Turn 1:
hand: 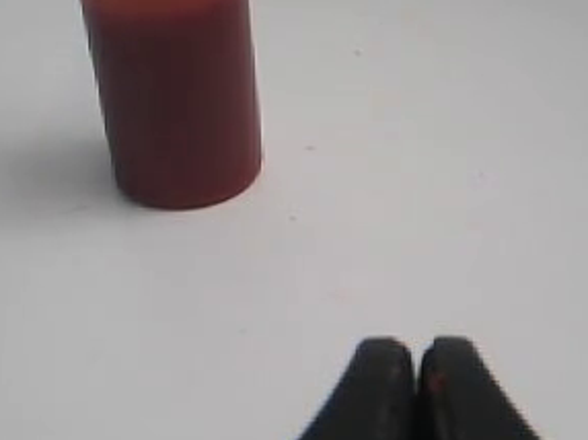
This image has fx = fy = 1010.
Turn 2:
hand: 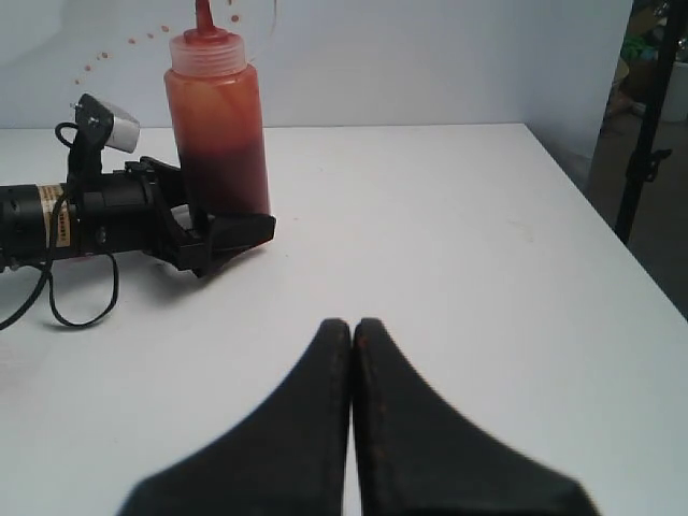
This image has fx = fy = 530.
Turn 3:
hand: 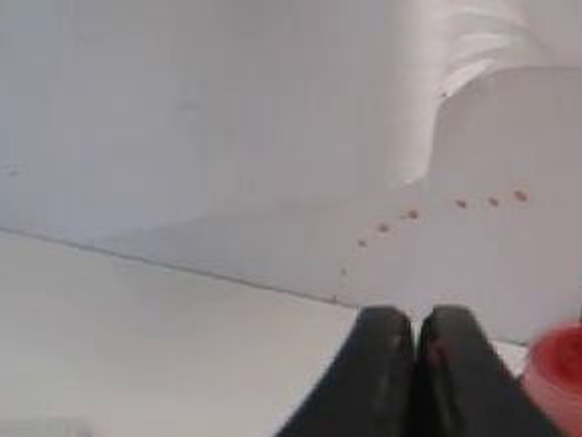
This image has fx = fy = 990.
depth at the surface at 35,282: 84.4 centimetres
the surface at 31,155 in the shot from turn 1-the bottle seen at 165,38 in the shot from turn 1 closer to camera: The bottle seen at 165,38 in the shot from turn 1
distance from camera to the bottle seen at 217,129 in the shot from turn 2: 42.9 centimetres
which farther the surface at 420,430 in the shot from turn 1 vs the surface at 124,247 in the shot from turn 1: The surface at 124,247 in the shot from turn 1
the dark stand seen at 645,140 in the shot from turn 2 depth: 71.8 centimetres
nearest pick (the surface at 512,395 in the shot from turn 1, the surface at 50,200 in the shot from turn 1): The surface at 512,395 in the shot from turn 1
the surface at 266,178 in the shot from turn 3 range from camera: 73.4 centimetres
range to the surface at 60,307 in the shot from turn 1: 42.2 centimetres
